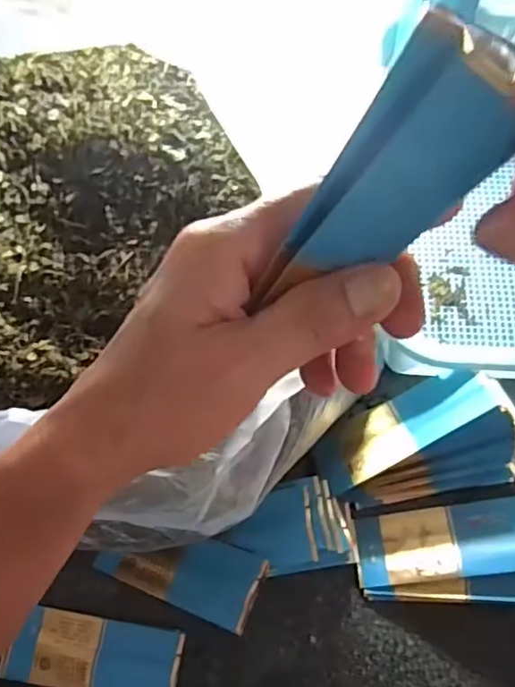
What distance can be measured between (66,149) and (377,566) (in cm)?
35.9

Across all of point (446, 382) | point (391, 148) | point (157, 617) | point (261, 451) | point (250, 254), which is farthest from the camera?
point (446, 382)

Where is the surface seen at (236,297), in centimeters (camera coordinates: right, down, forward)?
(-0.8, -1.1, 18.9)

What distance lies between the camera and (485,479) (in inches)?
18.36

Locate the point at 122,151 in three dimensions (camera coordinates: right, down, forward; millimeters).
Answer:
(-88, -111, 379)

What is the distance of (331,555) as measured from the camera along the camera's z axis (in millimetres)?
389

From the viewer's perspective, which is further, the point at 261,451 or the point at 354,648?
the point at 354,648

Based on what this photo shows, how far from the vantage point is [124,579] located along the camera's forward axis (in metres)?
0.380

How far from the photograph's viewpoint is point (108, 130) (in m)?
0.383

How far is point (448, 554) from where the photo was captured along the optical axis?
1.334ft

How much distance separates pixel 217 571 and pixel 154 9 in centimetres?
46.8

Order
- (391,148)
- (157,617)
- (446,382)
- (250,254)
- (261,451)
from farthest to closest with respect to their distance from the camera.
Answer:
(446,382) → (157,617) → (261,451) → (250,254) → (391,148)

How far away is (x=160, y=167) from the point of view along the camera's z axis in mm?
379

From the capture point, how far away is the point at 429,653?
0.397 m

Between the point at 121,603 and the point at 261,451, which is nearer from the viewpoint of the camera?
the point at 261,451

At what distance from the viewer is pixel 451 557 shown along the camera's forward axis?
0.405m

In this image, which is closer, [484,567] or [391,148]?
[391,148]

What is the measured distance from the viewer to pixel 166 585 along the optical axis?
378 mm

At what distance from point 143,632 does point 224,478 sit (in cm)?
15.6

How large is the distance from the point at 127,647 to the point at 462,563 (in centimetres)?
24.9

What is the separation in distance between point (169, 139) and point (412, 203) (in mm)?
244

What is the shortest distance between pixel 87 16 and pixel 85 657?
0.528 meters

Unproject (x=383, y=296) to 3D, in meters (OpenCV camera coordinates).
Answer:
(0.037, -0.010, 0.191)
